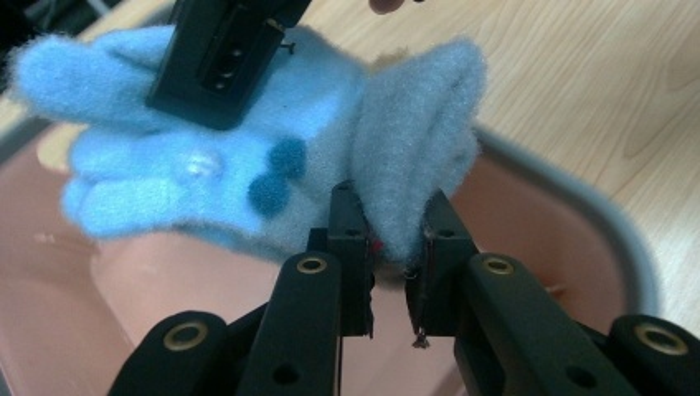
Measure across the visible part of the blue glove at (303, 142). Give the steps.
Real size ~ 12.2 cm
Edges: (79, 137), (476, 147)
Size in the image = sqrt((476 - 79)**2 + (147 - 137)**2) = 397 px
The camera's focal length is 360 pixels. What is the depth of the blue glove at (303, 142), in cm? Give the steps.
Depth = focal length * real size / size in the image = 360 * 12.2 / 397 = 11.1 cm
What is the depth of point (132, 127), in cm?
10.7
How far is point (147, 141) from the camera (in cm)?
10.9
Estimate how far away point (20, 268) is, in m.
0.194
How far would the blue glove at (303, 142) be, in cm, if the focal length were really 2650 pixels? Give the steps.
Depth = focal length * real size / size in the image = 2650 * 12.2 / 397 = 81.4 cm
